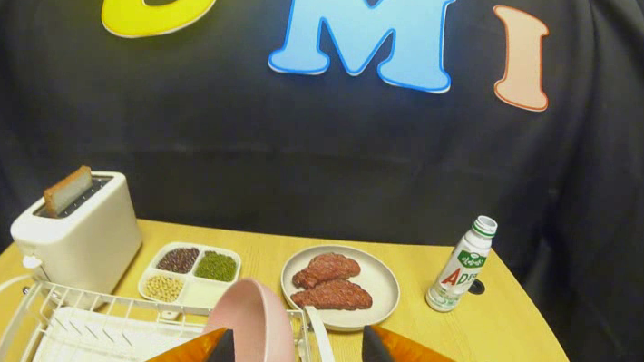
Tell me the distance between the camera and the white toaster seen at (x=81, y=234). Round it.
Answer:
about 31 centimetres
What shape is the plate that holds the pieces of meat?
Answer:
The plate is round.
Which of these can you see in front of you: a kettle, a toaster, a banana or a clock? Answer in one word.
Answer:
Toaster
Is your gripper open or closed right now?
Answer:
My gripper is open.
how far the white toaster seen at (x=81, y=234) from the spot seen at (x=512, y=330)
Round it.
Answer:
about 74 centimetres
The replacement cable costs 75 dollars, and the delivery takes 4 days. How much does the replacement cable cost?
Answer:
The replacement cable costs 75 dollars.
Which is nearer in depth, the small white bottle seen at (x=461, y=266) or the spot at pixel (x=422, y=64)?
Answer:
the small white bottle seen at (x=461, y=266)
